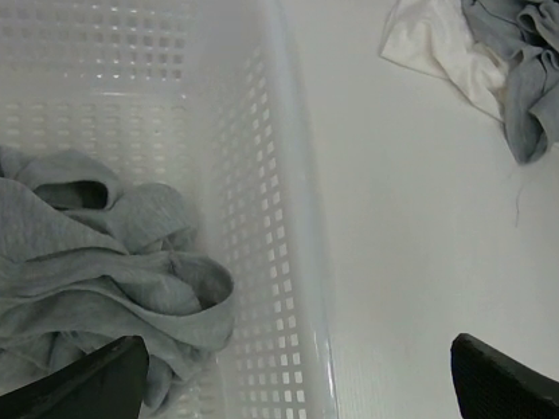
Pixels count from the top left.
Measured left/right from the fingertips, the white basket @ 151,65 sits 10.0 cm to the left.
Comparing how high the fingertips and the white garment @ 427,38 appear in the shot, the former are lower.
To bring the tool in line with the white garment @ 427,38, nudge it right.
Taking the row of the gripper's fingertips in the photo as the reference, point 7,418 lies below it.
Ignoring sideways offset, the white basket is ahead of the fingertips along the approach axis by 26.3 cm.
